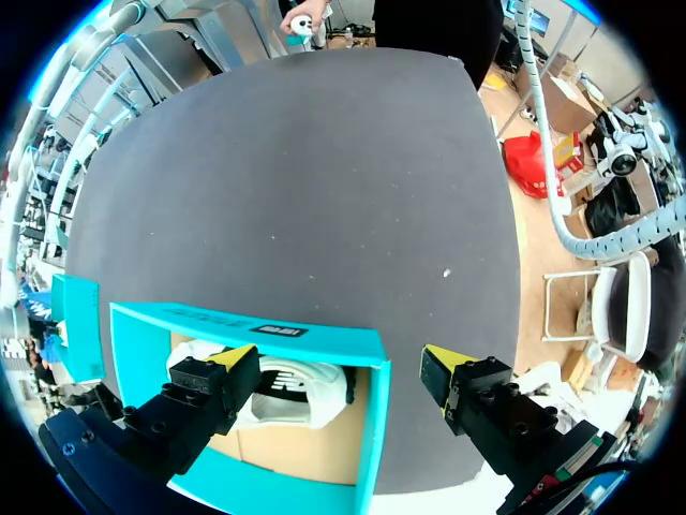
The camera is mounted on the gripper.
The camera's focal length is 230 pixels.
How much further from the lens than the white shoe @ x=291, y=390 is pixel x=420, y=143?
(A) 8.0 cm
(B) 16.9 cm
(A)

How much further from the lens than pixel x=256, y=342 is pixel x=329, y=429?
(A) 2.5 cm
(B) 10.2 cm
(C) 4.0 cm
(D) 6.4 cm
(B)

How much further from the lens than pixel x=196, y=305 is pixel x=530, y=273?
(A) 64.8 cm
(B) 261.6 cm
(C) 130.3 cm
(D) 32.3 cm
(A)

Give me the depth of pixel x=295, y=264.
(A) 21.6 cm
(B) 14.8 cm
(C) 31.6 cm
(C)

